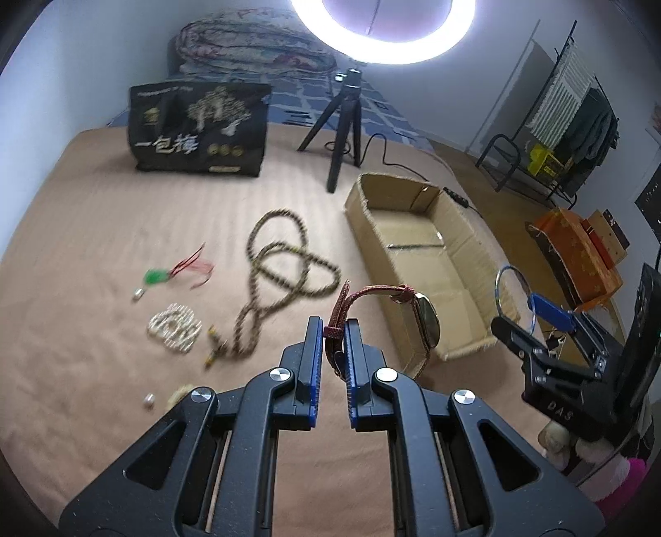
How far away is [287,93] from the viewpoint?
71.8 cm

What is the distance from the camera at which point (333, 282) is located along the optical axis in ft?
0.96

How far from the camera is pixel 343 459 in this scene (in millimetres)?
179

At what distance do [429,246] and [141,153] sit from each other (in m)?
0.49

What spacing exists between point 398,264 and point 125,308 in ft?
1.10

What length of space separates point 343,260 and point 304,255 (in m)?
0.05

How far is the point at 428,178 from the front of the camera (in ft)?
1.77

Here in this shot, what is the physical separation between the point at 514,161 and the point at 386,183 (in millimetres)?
1770

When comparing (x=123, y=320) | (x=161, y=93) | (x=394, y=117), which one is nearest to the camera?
(x=123, y=320)

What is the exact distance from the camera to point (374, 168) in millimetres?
493

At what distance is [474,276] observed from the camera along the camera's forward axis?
0.33 m

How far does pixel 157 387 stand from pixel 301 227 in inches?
10.00

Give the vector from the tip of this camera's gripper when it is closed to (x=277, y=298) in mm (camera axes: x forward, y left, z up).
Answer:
(132, 57, -4)

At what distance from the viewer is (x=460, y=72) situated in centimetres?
125.8

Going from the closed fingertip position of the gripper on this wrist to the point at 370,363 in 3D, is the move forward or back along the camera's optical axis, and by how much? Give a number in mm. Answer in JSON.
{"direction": "back", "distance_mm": 46}

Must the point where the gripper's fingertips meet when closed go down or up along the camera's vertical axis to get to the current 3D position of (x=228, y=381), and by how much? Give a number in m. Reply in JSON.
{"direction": "down", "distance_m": 0.073}

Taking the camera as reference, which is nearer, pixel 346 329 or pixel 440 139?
pixel 346 329

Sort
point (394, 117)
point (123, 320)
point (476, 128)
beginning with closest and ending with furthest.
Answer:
point (123, 320) < point (394, 117) < point (476, 128)

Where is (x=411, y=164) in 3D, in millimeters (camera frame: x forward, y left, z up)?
(559, -192, 232)

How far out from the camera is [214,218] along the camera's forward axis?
0.994 ft

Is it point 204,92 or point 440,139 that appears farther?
point 440,139

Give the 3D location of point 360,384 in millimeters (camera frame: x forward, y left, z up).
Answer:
(73, -9, -39)

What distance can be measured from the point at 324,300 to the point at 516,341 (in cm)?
19.5

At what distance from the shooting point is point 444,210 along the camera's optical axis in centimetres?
38.5

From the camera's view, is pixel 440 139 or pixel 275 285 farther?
pixel 440 139

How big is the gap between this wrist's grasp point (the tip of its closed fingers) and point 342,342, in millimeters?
20

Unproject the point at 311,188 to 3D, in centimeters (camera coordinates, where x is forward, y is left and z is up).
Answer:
(39.4, 3.2, 11.6)
